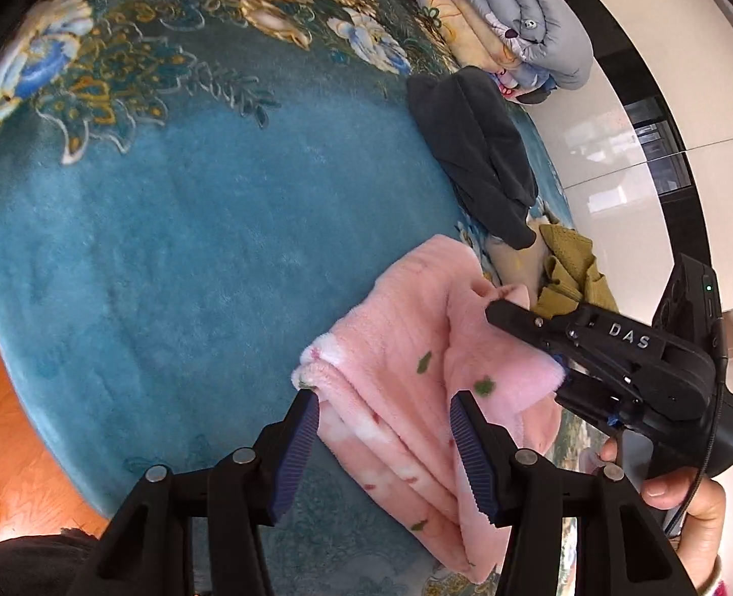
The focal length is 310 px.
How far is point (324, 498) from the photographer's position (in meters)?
0.189

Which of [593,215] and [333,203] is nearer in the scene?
[333,203]

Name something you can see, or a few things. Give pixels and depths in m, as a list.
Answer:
- blue floral bedspread [174,261]: 0.162 m

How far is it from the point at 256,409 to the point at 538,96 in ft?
4.491

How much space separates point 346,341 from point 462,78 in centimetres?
37.7

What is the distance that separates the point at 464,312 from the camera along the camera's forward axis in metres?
0.235

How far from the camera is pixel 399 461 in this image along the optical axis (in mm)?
188

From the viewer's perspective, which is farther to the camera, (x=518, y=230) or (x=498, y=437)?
(x=518, y=230)

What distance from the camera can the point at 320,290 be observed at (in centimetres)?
23.3

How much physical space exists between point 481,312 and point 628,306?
197.6 centimetres

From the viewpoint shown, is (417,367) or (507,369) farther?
(417,367)

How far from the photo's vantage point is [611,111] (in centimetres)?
100.4

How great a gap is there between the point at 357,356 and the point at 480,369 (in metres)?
0.081

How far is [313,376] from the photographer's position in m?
0.169

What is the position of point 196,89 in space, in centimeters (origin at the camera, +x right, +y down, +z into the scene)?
(-14.2, -17.4, 18.6)

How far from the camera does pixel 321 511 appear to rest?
18.5cm

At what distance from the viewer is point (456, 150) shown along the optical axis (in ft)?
1.252

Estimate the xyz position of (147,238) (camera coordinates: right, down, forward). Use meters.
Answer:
(-0.132, -0.038, 0.152)
